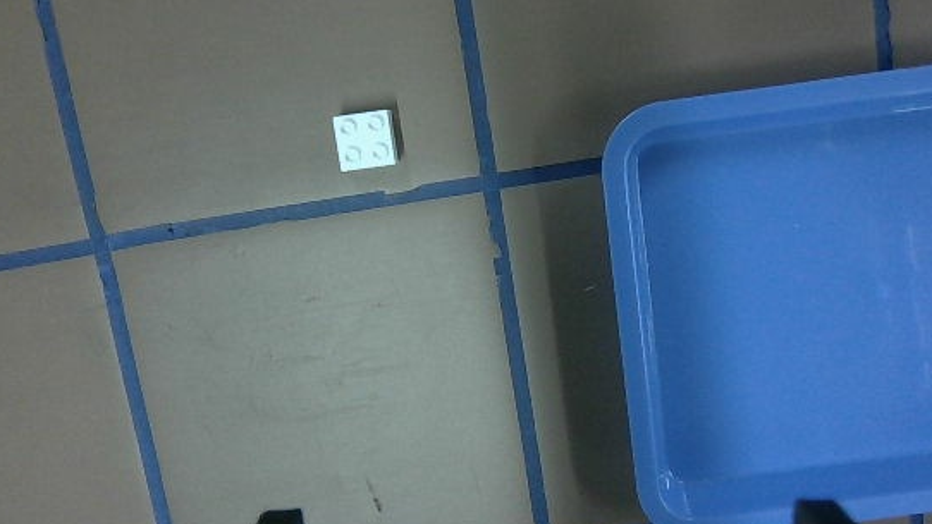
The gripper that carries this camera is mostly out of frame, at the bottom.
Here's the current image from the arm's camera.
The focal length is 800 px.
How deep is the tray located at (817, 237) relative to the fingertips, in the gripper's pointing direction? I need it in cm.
Looks like 32.9 centimeters.

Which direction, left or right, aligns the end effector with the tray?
Going by the photo, right.

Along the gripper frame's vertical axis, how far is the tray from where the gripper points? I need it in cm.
Roughly 2.0 centimeters up.

